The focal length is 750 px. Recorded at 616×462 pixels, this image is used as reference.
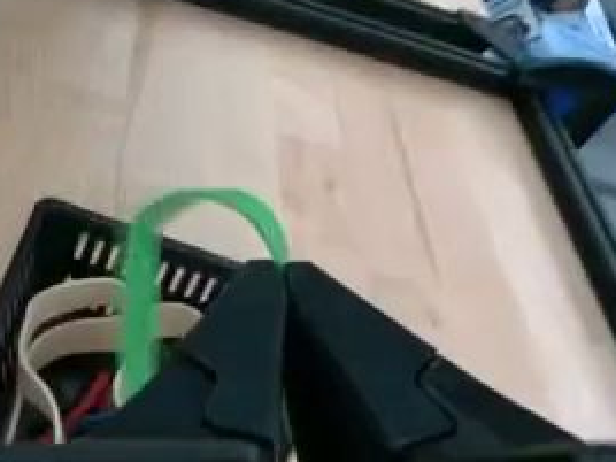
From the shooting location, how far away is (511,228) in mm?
495

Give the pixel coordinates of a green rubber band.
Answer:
(141, 283)

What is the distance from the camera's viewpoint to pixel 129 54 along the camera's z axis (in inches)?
17.52

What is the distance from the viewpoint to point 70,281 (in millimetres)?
296

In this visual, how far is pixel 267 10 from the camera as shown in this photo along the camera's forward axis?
0.522 metres

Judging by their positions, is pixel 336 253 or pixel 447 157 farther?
pixel 447 157

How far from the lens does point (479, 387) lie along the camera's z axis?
7.2cm

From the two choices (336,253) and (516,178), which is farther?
(516,178)

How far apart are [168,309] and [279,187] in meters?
0.147

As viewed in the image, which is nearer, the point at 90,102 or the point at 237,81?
the point at 90,102

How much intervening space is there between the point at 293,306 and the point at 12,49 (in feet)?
1.220

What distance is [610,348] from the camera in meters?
0.462

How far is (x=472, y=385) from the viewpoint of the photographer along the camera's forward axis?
73 millimetres

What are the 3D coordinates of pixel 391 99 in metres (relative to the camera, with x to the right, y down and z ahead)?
(0.057, -0.093, 0.533)

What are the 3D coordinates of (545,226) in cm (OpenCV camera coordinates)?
(15.2, -0.4, 51.2)

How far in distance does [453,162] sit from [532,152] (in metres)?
0.083

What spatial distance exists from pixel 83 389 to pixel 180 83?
0.220 meters

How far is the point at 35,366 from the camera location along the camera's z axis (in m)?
0.275
